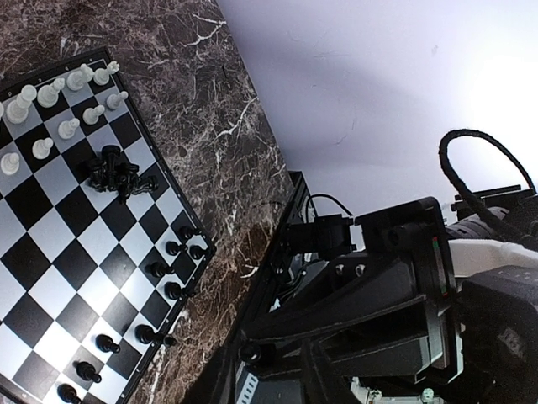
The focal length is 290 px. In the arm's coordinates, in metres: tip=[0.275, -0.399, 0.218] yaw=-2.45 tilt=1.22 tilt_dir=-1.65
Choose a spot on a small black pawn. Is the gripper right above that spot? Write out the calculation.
Small black pawn: pixel (65, 391)
Spot straight below the gripper: (58, 310)
Error right in the image ~ 0.004 m
Error up in the image ~ -0.068 m
Image right, in the arm's axes = (cos(yaw), sin(yaw)) = (cos(-2.45), sin(-2.45)) = (-0.770, -0.638)
Image up, in the arm's axes = (-sin(yaw), cos(yaw)) = (0.638, -0.770)
Move = error right * image right + error up * image up = 0.004 * (-0.770, -0.638) + (-0.068) * (0.638, -0.770) = (-0.046, 0.050) m
Goal = tip + move = (0.275, -0.399) + (-0.046, 0.050) = (0.229, -0.349) m
Length of the move = sqrt((-0.046)**2 + 0.050**2) = 0.068 m
Lined up (within 0.02 m)? 0.068 >= 0.02, so no
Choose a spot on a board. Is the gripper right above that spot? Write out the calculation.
Board: pixel (79, 250)
Spot straight below the gripper: (58, 310)
Error right in the image ~ 0.015 m
Error up in the image ~ 0.051 m
Image right, in the arm's axes = (cos(yaw), sin(yaw)) = (cos(-2.45), sin(-2.45)) = (-0.770, -0.638)
Image up, in the arm's axes = (-sin(yaw), cos(yaw)) = (0.638, -0.770)
Move = error right * image right + error up * image up = 0.015 * (-0.770, -0.638) + 0.051 * (0.638, -0.770) = (0.021, -0.049) m
Goal = tip + move = (0.275, -0.399) + (0.021, -0.049) = (0.296, -0.448) m
Length of the move = sqrt(0.021**2 + (-0.049)**2) = 0.053 m
Lined up (within 0.02 m)? 0.053 >= 0.02, so no
